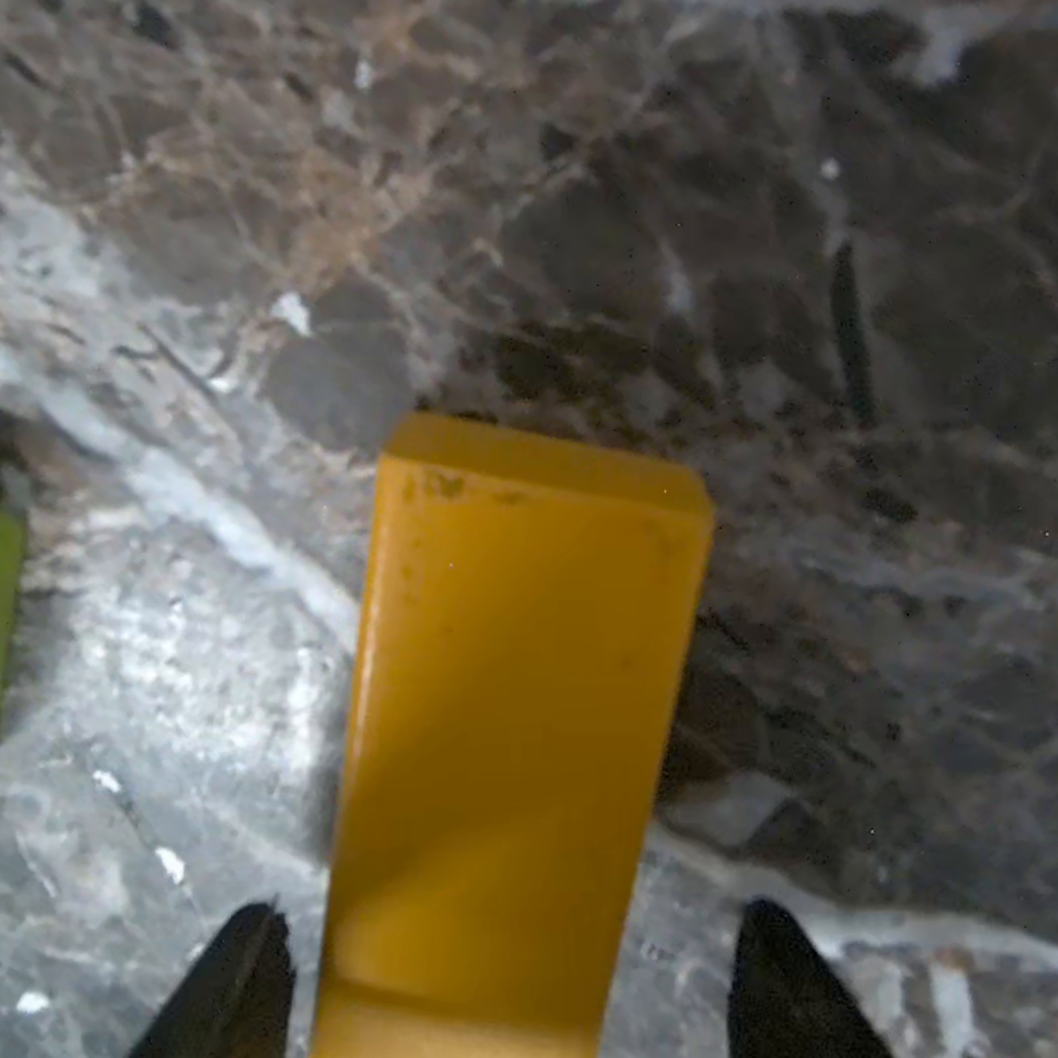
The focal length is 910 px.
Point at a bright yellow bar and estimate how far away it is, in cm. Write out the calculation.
Location: (541, 545)
Edge pixels: (340, 811), (639, 847)
Apparent size = sqrt((639 - 340)^2 + (847 - 811)^2) = 301 px
Real size ≈ 2.8 cm
Distance = focal length * real size / apparent size = 910 * 2.8 / 301 = 8.5 cm
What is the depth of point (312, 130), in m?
0.086
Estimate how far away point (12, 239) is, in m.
0.091
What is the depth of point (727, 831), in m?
0.099
